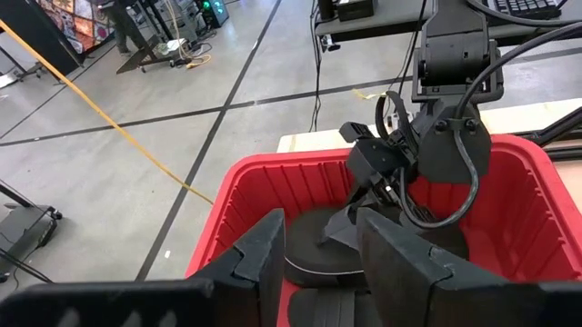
Along where the gripper points, the separation between its tips and the bin @ (536, 196) is 212 millimetres.
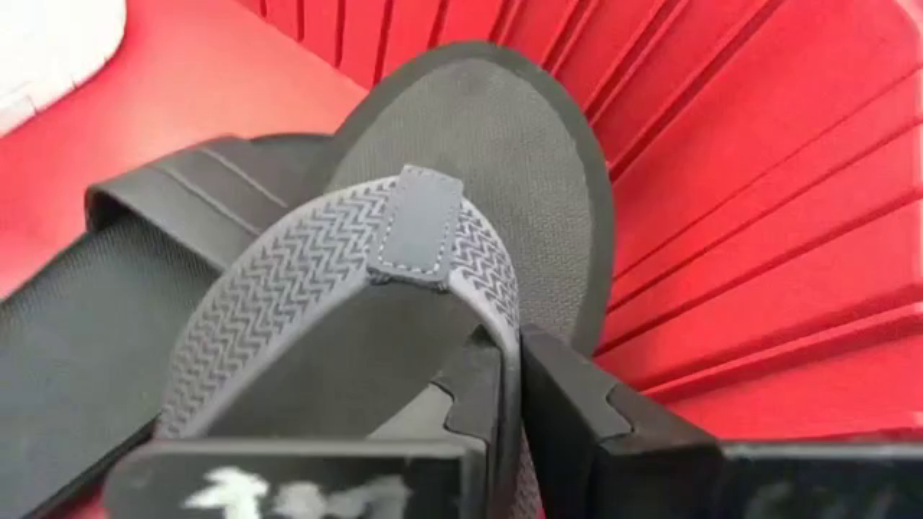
Along where the gripper points, the separation between its tips and the strap slide @ (100, 317) is 74 millimetres.
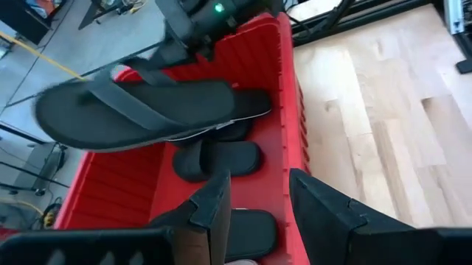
Along where the gripper points, the separation between its tips and the strap @ (153, 75) is 268 millimetres.
